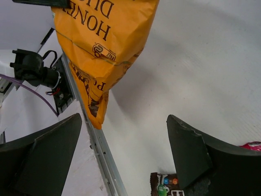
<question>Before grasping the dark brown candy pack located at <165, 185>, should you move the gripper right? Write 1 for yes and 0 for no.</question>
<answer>1</answer>
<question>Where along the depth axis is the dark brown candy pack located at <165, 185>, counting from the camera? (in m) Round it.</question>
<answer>0.25m</answer>
